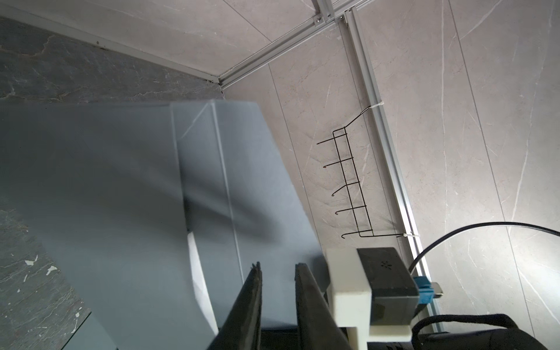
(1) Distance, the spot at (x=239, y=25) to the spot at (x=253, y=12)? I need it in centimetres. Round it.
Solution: 5 cm
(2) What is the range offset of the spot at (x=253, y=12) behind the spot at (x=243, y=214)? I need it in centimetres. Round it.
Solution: 38 cm
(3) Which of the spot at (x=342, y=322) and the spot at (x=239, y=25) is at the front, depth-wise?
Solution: the spot at (x=342, y=322)
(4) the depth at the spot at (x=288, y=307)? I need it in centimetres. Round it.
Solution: 13 cm
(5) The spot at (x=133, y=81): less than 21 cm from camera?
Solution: no
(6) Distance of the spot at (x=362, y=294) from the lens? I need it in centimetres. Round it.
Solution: 10 cm
